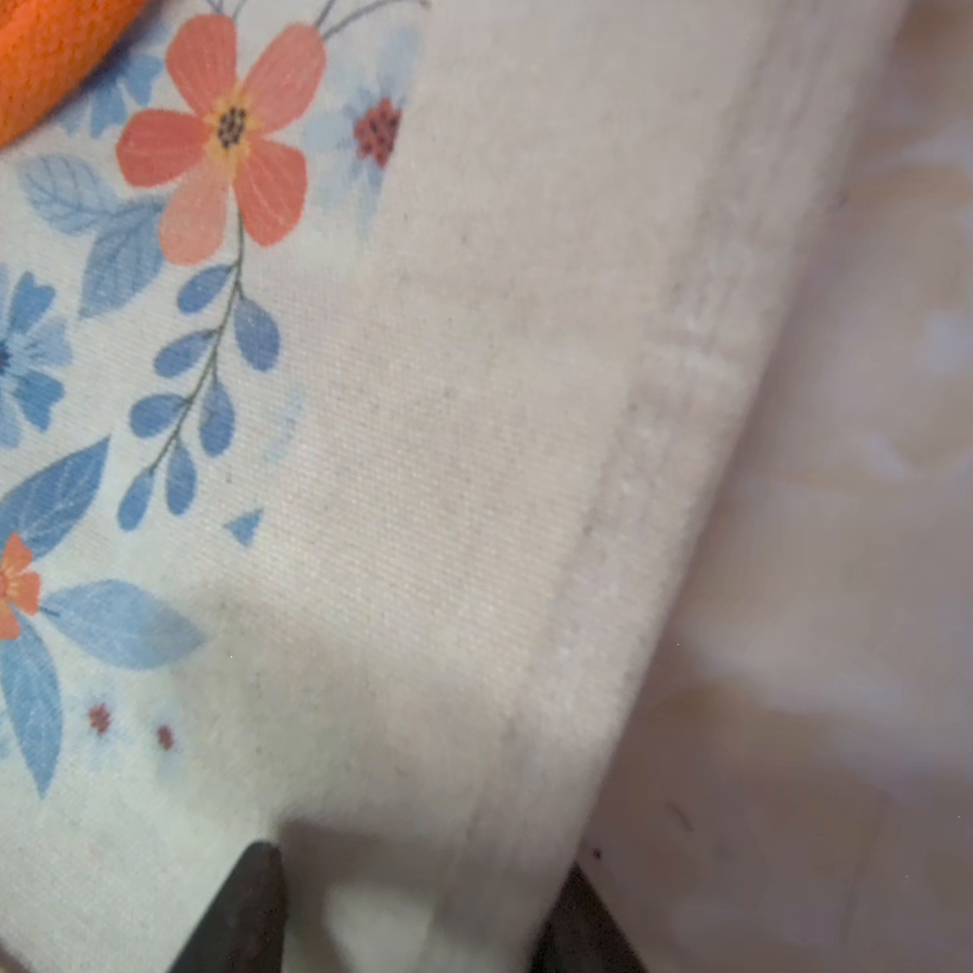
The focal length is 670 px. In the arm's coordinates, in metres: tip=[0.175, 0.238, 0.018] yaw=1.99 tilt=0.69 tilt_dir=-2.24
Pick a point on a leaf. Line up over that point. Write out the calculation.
Leaf: at (108, 614)
Spot straight below the gripper: (409, 878)
Offset right in the picture: about -0.052 m
Offset up in the picture: about 0.034 m
Picture right, in the arm's axes = (cos(yaw), sin(yaw)) = (cos(1.99), sin(1.99)) = (-0.407, 0.913)
Picture up, in the arm's axes = (-sin(yaw), cos(yaw)) = (-0.913, -0.407)
Move = offset right * picture right + offset up * picture up = -0.052 * (-0.407, 0.913) + 0.034 * (-0.913, -0.407) = (-0.010, -0.061) m
New position = tip + move = (0.175, 0.238) + (-0.010, -0.061) = (0.165, 0.177) m
Distance to move = sqrt((-0.010)^2 + (-0.061)^2) = 0.062 m
Lined up already (within 0.02 m)? 0.062 >= 0.02, so no
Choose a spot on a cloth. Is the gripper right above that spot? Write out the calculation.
Cloth: at (147, 479)
Spot straight below the gripper: (409, 878)
Offset right in the picture: about -0.042 m
Offset up in the picture: about 0.055 m
Picture right, in the arm's axes = (cos(yaw), sin(yaw)) = (cos(1.99), sin(1.99)) = (-0.407, 0.913)
Picture up, in the arm's axes = (-sin(yaw), cos(yaw)) = (-0.913, -0.407)
Move = offset right * picture right + offset up * picture up = -0.042 * (-0.407, 0.913) + 0.055 * (-0.913, -0.407) = (-0.033, -0.061) m
New position = tip + move = (0.175, 0.238) + (-0.033, -0.061) = (0.142, 0.177) m
Distance to move = sqrt((-0.033)^2 + (-0.061)^2) = 0.069 m
Lined up (within 0.02 m)? 0.069 >= 0.02, so no
